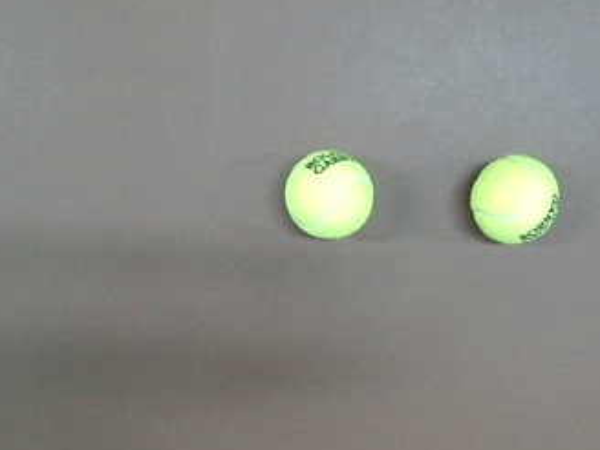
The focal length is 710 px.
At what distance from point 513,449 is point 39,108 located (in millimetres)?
487

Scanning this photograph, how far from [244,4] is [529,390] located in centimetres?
39.4

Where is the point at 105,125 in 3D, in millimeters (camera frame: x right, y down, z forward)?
(-154, -79, 594)

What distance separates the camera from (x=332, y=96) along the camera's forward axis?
0.575 m

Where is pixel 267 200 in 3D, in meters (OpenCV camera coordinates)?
(-0.025, -0.019, 0.589)

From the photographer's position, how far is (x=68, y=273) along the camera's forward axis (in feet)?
1.999

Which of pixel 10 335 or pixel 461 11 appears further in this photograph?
pixel 10 335

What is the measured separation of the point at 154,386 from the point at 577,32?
0.454 m

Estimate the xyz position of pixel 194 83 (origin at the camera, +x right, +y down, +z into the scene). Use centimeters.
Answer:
(-8.2, -11.1, 58.4)

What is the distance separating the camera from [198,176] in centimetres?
59.2

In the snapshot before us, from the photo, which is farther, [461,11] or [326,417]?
[326,417]

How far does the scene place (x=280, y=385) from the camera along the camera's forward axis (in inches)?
23.78

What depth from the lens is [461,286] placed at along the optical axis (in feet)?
1.908

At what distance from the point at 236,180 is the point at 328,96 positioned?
0.328 feet

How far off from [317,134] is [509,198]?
0.163 m

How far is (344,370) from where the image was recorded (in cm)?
59.8

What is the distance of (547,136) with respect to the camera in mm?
562

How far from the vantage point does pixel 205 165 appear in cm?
59.0

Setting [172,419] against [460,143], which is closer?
[460,143]

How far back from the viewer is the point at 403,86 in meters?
0.569

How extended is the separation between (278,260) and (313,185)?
3.69 inches
